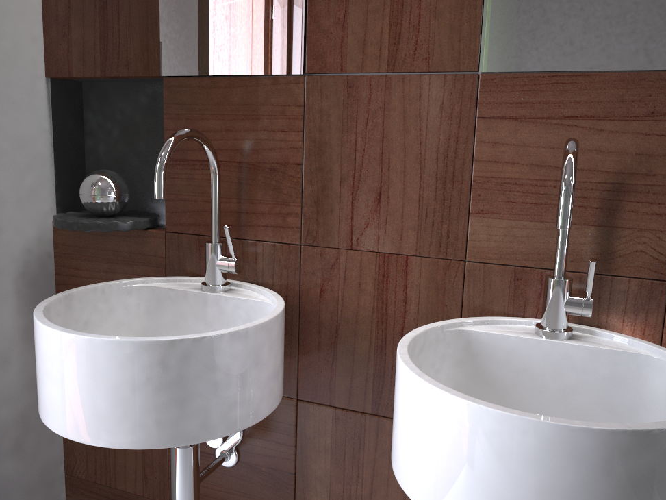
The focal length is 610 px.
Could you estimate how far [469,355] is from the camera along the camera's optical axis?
1.00 metres

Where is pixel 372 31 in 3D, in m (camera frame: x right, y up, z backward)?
(0.07, 0.38, -1.06)

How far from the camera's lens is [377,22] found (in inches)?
41.5

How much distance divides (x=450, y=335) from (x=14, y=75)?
40.7 inches

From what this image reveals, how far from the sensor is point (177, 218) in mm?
1269

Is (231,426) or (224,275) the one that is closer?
(231,426)

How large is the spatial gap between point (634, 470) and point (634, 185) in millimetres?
480

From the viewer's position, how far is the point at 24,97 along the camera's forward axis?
4.26ft

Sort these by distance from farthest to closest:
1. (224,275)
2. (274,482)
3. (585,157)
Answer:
(274,482)
(224,275)
(585,157)

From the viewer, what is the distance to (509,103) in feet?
3.27

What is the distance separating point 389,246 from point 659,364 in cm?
47

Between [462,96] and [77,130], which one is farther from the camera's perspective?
[77,130]

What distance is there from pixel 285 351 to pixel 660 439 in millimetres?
733

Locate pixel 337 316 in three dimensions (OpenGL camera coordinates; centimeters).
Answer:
(1, -13, -117)

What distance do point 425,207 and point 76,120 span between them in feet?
2.92

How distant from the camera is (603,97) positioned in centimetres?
95

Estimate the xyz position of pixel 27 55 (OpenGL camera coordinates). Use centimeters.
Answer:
(-65, 41, -130)

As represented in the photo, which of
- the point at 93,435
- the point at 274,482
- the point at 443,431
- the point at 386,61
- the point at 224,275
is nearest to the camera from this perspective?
the point at 443,431

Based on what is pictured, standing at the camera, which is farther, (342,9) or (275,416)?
(275,416)

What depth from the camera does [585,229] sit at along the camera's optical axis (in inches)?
38.7

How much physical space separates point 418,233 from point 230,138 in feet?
1.37

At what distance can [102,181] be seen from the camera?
127 centimetres

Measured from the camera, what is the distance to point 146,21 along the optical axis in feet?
4.03
